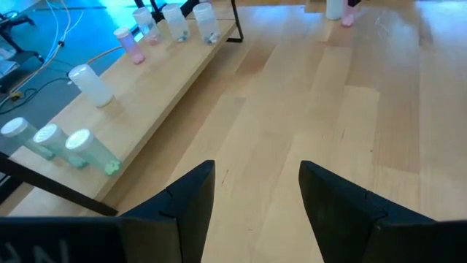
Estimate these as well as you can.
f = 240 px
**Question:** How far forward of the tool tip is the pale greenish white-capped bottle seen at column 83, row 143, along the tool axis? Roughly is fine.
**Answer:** 13 cm.

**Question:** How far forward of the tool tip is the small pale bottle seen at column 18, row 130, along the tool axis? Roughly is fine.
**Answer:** 18 cm.

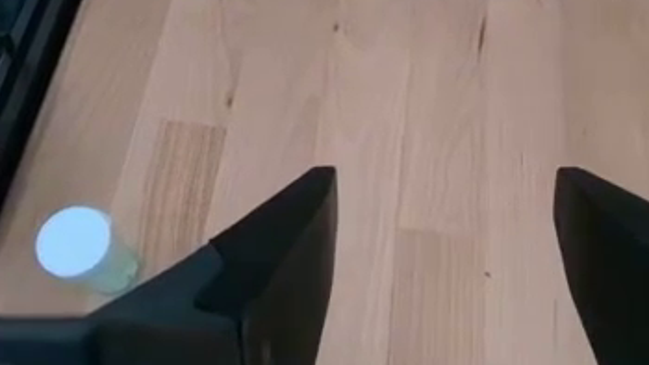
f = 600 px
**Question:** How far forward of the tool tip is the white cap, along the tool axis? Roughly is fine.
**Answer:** 10 cm.

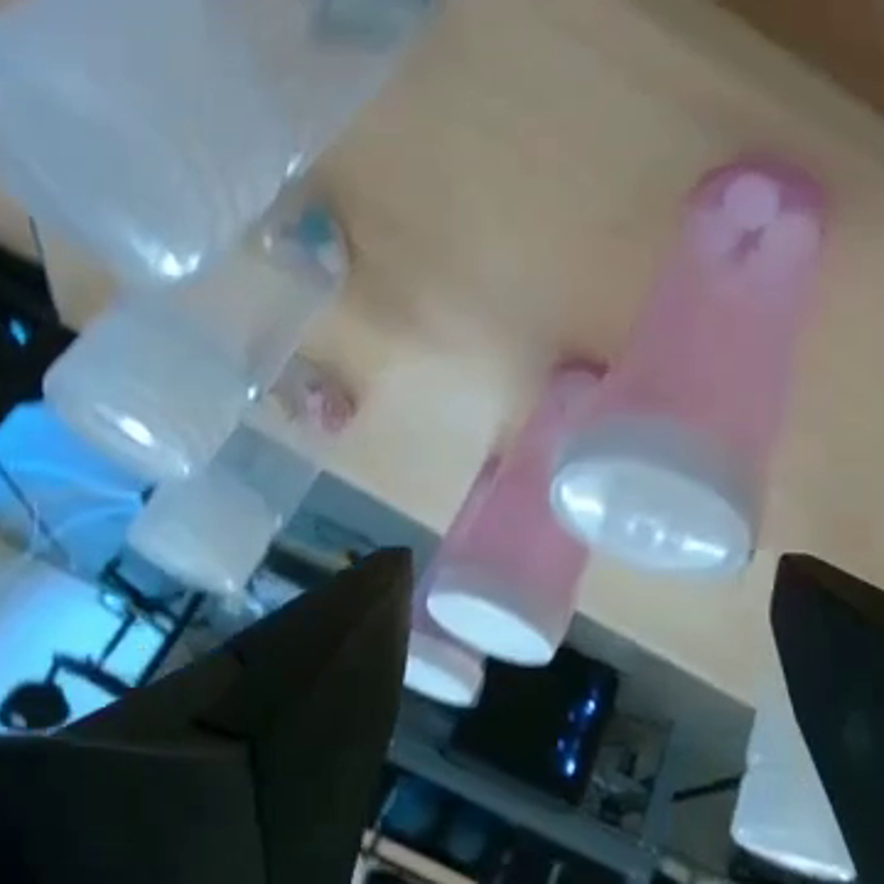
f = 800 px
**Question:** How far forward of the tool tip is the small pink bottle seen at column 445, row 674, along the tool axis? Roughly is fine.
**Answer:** 7 cm.

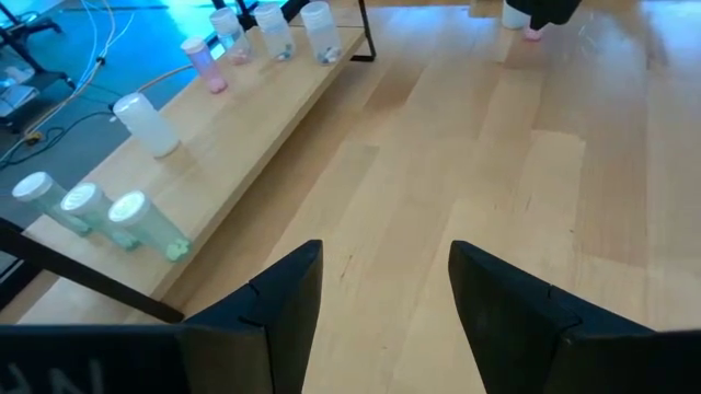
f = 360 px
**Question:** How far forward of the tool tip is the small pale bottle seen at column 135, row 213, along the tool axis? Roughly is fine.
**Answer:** 13 cm.

